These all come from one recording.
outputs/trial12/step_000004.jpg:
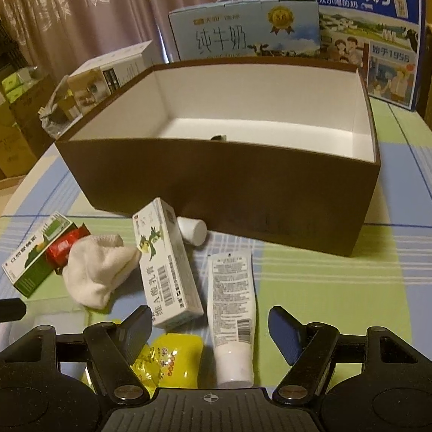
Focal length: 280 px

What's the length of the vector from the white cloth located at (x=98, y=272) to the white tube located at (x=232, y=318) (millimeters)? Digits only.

129

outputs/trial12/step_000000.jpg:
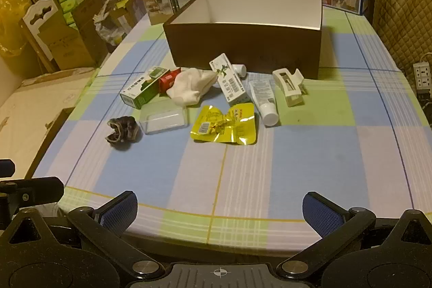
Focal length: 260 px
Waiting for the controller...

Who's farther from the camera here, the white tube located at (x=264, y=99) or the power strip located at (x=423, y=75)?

power strip

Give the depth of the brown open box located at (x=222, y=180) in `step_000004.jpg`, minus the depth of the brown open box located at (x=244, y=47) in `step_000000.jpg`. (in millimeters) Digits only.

-259

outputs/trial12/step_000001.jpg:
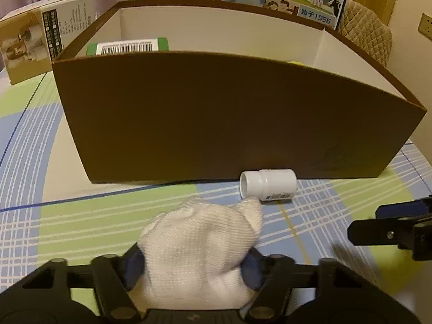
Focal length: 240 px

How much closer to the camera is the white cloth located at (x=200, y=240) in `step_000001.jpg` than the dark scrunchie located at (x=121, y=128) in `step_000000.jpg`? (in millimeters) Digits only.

322

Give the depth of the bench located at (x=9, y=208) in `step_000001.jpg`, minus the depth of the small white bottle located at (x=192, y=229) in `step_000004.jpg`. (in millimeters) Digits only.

-105

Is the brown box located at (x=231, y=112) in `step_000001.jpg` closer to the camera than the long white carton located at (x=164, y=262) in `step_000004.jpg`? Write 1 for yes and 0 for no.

1

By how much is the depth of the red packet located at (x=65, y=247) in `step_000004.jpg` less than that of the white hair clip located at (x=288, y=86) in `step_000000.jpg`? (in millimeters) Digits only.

171

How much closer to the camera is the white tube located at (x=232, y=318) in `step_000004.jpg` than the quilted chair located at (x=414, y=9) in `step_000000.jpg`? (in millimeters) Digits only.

422

